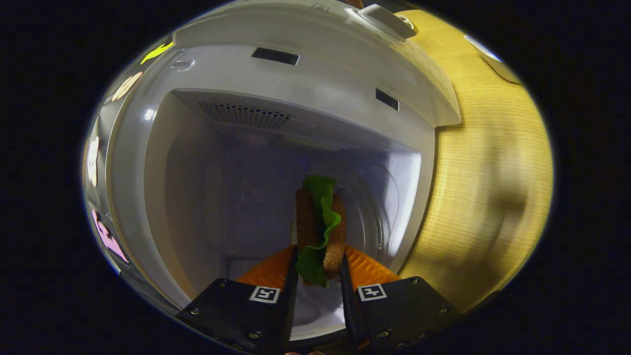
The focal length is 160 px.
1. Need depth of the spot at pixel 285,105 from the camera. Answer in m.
That's 0.068 m.
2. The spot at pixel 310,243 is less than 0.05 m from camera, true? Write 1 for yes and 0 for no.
0
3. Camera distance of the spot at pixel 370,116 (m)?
Depth: 0.086 m.
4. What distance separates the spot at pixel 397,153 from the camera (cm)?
Looks like 13.6 cm.
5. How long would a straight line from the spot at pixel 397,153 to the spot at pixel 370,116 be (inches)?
Roughly 2.7 in in a straight line.
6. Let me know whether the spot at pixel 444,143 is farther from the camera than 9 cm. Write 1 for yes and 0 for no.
1
